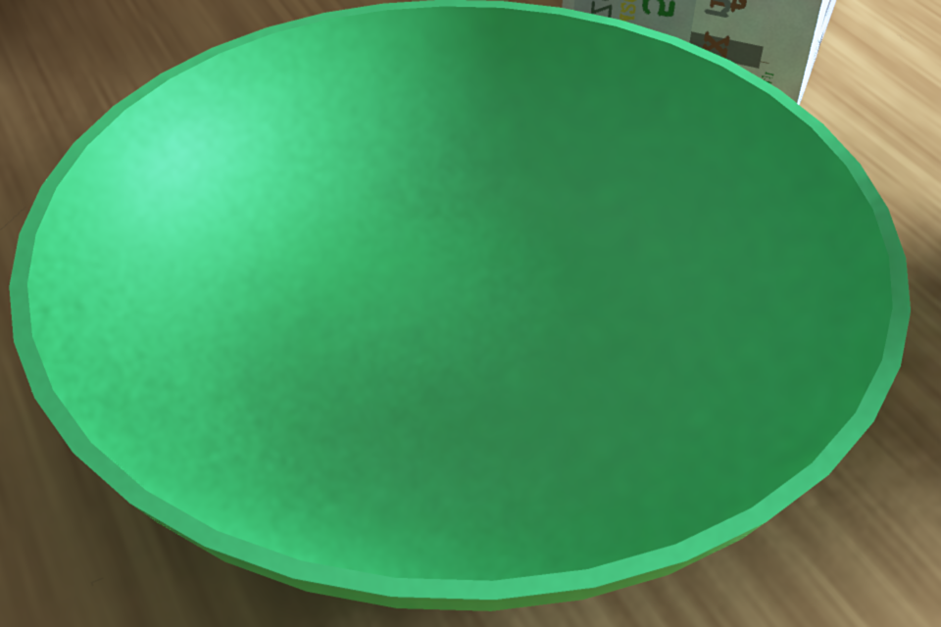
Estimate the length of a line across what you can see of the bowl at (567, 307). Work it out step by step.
Real size ≈ 15.4 cm
Opposite edges: (10, 291), (909, 318)
Apparent size = sqrt((909 - 10)^2 + (318 - 291)^2) = 899 px
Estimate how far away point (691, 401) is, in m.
0.23
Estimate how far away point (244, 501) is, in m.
0.20
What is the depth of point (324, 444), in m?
0.22
